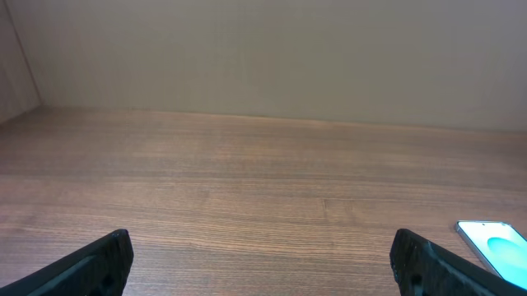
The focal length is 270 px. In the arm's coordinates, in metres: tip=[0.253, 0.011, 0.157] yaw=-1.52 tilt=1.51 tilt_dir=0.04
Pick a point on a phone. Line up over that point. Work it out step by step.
Phone: at (496, 242)
Spot straight below the gripper: below the picture
Error right in the picture ≈ 0.289 m
Error up in the picture ≈ 0.154 m
Picture right, in the arm's axes = (cos(yaw), sin(yaw)) = (cos(-1.52), sin(-1.52)) = (0.051, -0.999)
Picture up, in the arm's axes = (-sin(yaw), cos(yaw)) = (0.999, 0.051)
Move = error right * picture right + error up * picture up = 0.289 * (0.051, -0.999) + 0.154 * (0.999, 0.051) = (0.169, -0.281) m
New position = tip + move = (0.253, 0.011) + (0.169, -0.281) = (0.422, -0.270) m
Distance to move = sqrt(0.169^2 + (-0.281)^2) = 0.328 m
Already lined up (within 0.02 m)? 0.328 >= 0.02, so no
